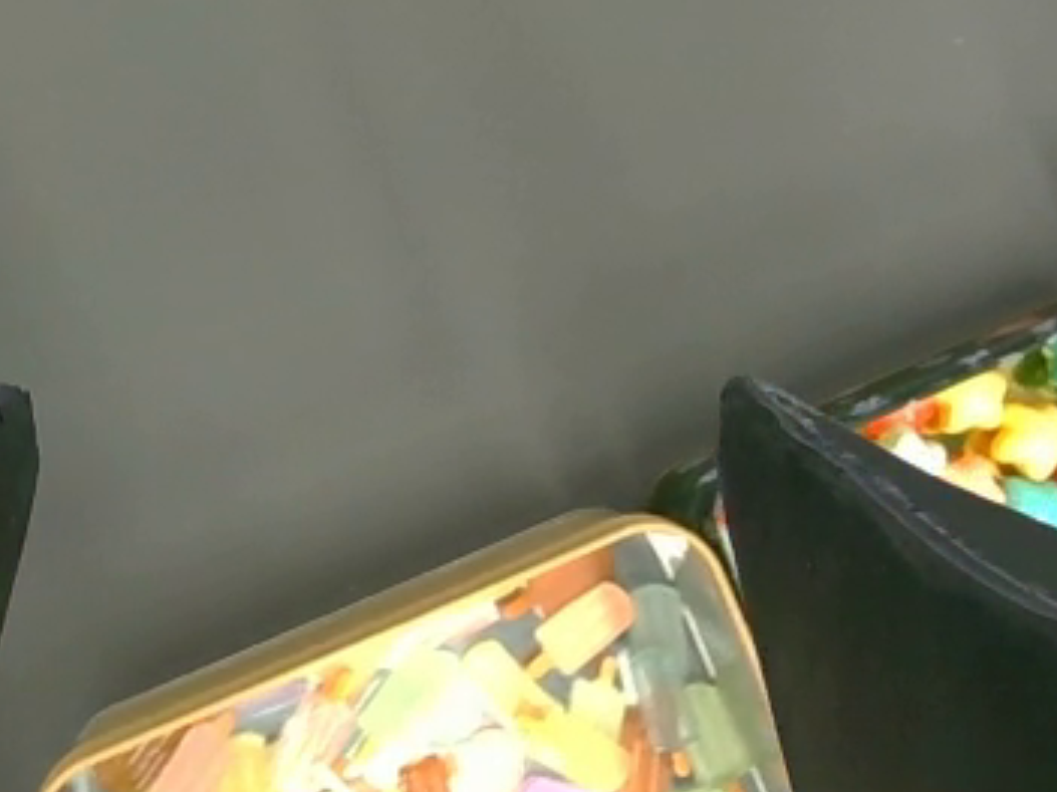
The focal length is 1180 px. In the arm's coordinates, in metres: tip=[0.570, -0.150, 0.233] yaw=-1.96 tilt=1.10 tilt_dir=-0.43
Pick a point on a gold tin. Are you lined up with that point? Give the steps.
Gold tin: at (501, 772)
Going straight down, the gripper lands at: (331, 483)
Offset right in the image ≈ 0.048 m
Offset up in the image ≈ -0.081 m
Image right, in the arm's axes = (cos(yaw), sin(yaw)) = (cos(-1.96), sin(-1.96)) = (-0.379, -0.925)
Image up, in the arm's axes = (-sin(yaw), cos(yaw)) = (0.925, -0.379)
Move = offset right * image right + offset up * image up = 0.048 * (-0.379, -0.925) + (-0.081) * (0.925, -0.379) = (-0.093, -0.014) m
Goal = tip + move = (0.570, -0.150) + (-0.093, -0.014) = (0.477, -0.164) m
Distance to move = sqrt((-0.093)^2 + (-0.014)^2) = 0.094 m
Lined up (within 0.02 m)? 0.094 >= 0.02, so no
